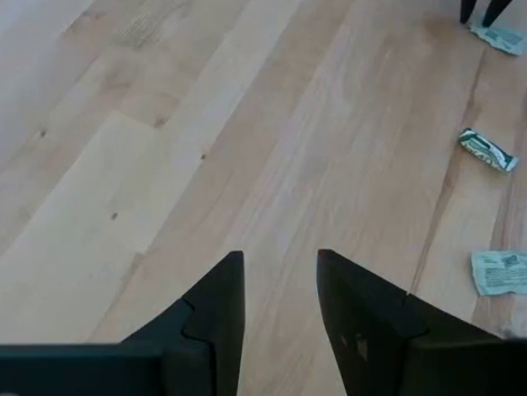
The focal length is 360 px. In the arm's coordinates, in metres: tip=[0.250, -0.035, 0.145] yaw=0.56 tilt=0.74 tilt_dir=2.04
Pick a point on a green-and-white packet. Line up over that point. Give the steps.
Green-and-white packet: pixel (508, 272)
Spot straight below the gripper: (241, 310)
Gap right in the image ≈ 0.201 m
Gap up in the image ≈ 0.027 m
Image right, in the arm's axes = (cos(yaw), sin(yaw)) = (cos(0.56), sin(0.56)) = (0.847, 0.531)
Image up, in the arm's axes = (-sin(yaw), cos(yaw)) = (-0.531, 0.847)
Move = gap right · image right + gap up · image up = 0.201 · (0.847, 0.531) + 0.027 · (-0.531, 0.847) = (0.156, 0.130) m
Goal = tip + move = (0.250, -0.035) + (0.156, 0.130) = (0.406, 0.095) m
Length of the move = √(0.156² + 0.130²) = 0.203 m
Lined up to begin with (within 0.02 m)? 0.203 ≥ 0.02, so no
